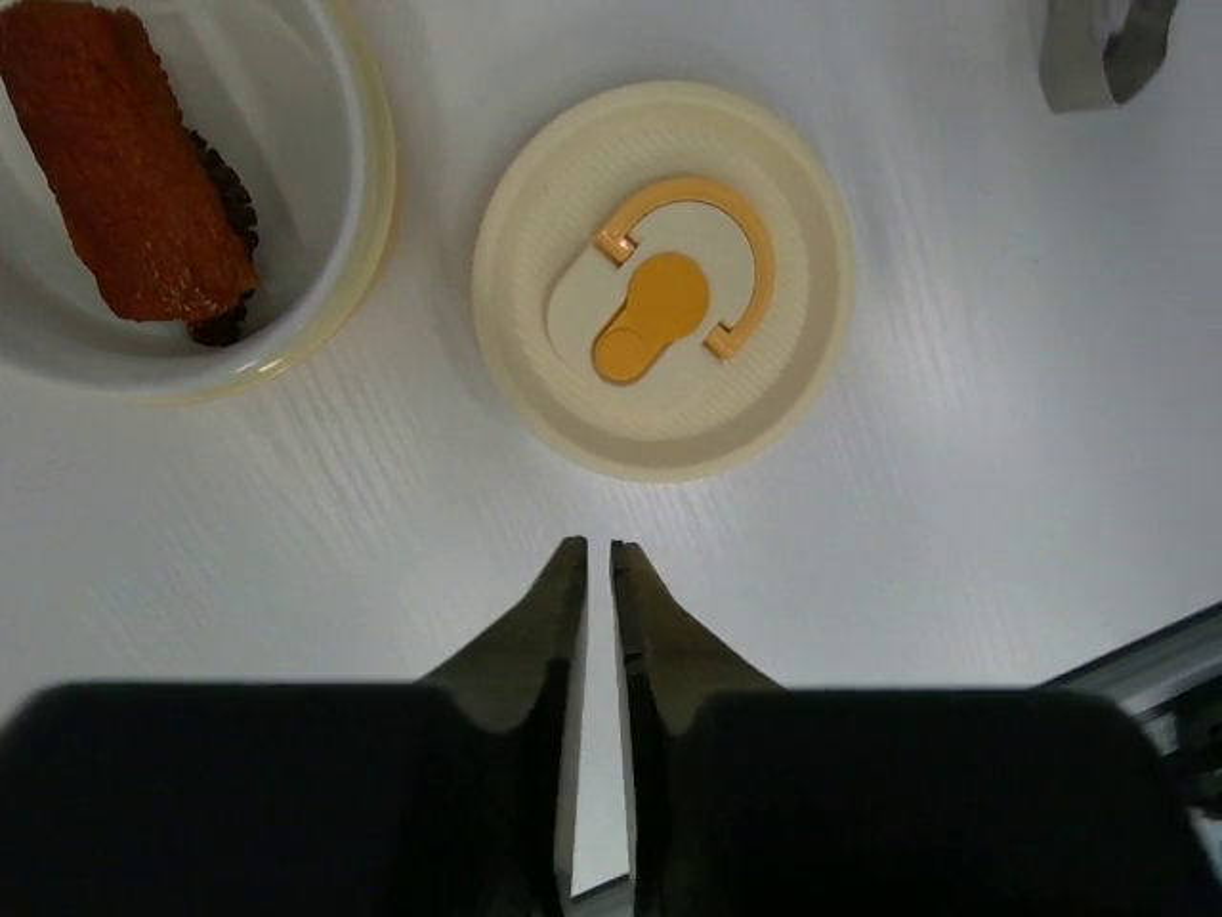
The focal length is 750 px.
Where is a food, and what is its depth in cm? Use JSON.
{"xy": [159, 218], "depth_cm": 16.5}
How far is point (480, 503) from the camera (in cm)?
24.3
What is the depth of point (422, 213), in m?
0.215
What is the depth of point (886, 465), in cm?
26.4
